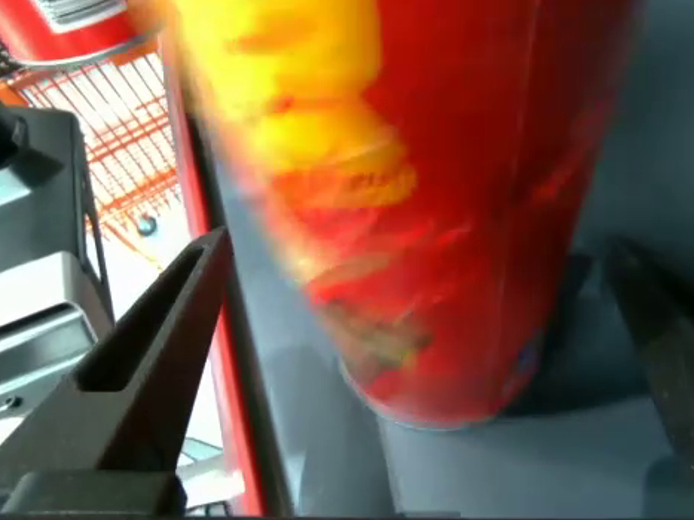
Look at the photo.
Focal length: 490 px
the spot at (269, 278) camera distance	7.6 in
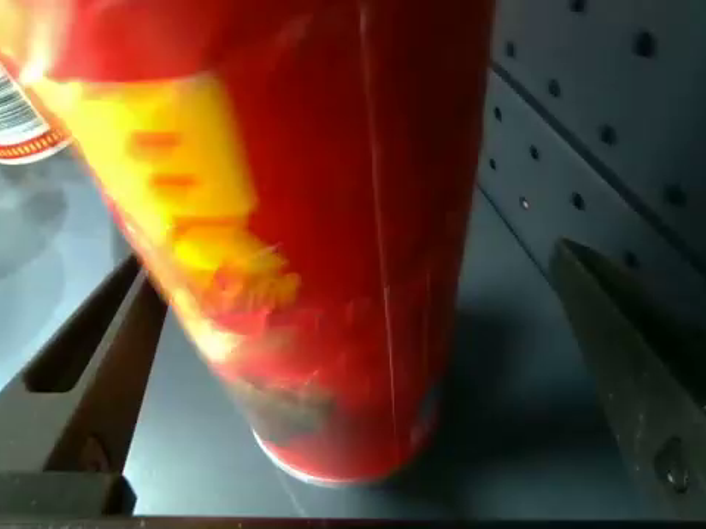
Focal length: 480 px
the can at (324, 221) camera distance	2.4 in
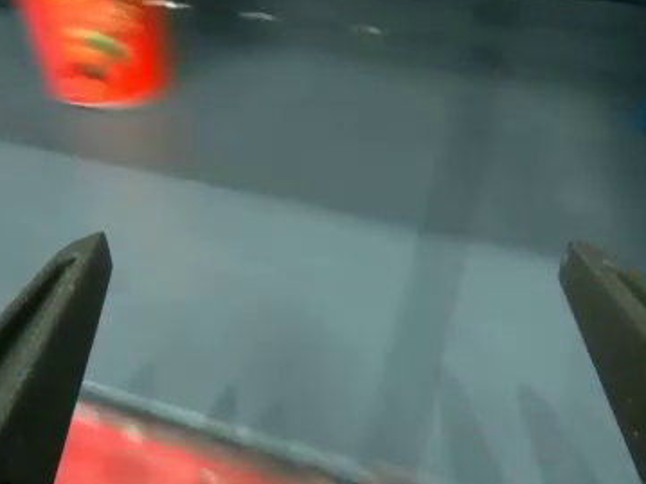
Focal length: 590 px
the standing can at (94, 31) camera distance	12.4 in
